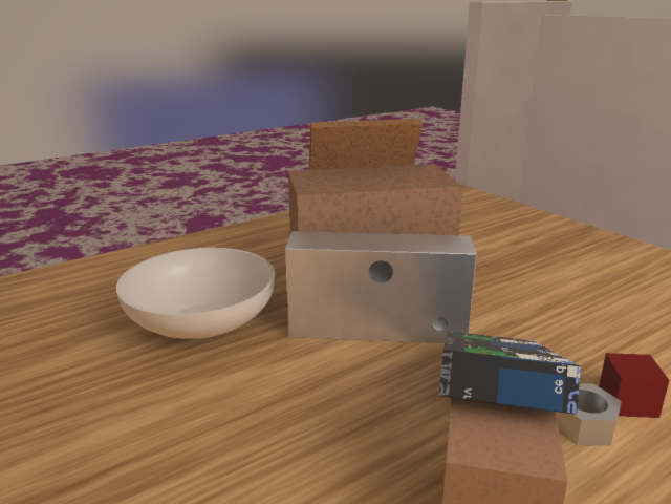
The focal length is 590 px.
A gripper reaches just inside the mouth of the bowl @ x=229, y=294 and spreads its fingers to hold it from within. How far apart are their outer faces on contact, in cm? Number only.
10.6

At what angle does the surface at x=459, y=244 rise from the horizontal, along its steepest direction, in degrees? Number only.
0

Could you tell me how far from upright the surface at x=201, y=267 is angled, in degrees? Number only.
30

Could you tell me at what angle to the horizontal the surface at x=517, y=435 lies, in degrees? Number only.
0

